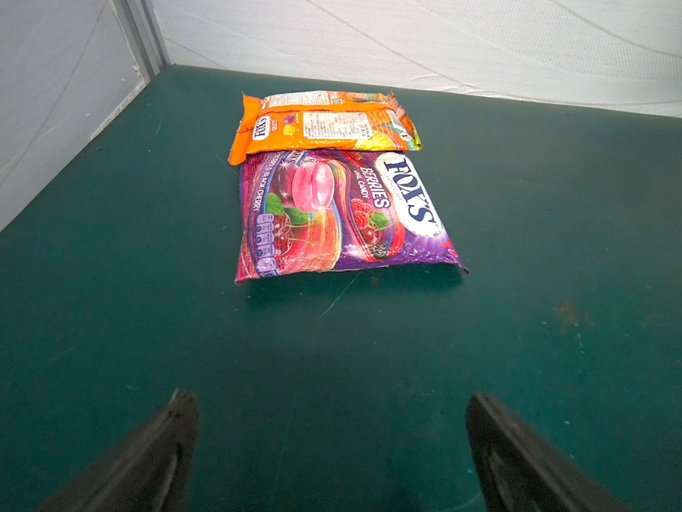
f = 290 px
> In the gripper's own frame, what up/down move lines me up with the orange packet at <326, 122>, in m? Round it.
up by 0.07 m
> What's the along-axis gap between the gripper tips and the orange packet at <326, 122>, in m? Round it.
0.22 m
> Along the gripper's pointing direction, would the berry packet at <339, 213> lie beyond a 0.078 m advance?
yes
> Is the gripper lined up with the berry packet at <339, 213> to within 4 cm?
yes
